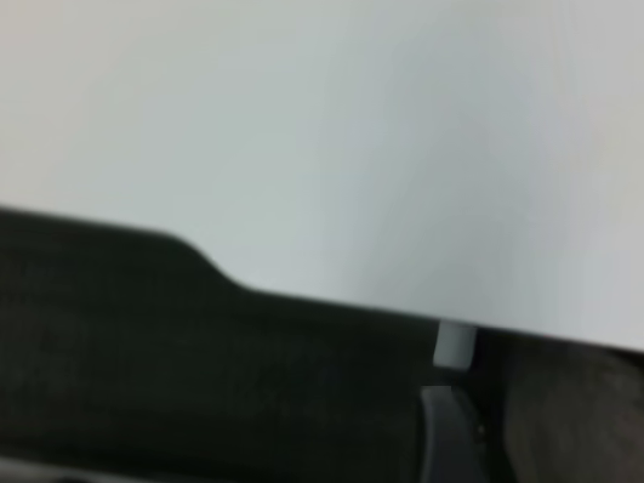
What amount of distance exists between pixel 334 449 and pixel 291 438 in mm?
87

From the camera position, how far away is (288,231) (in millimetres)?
441

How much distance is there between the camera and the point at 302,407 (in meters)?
1.483

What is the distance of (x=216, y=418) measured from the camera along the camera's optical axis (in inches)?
58.20

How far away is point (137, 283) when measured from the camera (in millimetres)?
1507

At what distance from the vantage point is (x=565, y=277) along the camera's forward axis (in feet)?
1.446

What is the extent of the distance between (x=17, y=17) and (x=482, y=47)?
0.946 ft

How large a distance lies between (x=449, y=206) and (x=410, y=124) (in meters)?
0.056

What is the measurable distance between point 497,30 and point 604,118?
0.273ft

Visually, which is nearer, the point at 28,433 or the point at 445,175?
the point at 445,175

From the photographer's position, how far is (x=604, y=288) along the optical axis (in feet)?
1.445

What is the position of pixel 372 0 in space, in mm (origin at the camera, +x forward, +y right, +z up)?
(462, 32, 150)

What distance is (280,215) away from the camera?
17.39 inches

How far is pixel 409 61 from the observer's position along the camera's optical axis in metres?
0.458

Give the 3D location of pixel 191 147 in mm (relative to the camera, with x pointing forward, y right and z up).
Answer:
(446, -80, 57)

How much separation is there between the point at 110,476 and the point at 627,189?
125.6cm

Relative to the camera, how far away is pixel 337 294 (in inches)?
17.15

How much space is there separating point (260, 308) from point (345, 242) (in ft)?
3.541

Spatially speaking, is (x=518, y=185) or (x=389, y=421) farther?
(x=389, y=421)

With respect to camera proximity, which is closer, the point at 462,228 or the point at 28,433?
the point at 462,228

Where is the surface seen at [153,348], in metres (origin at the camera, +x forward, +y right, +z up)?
(1.492, -0.343, -0.219)
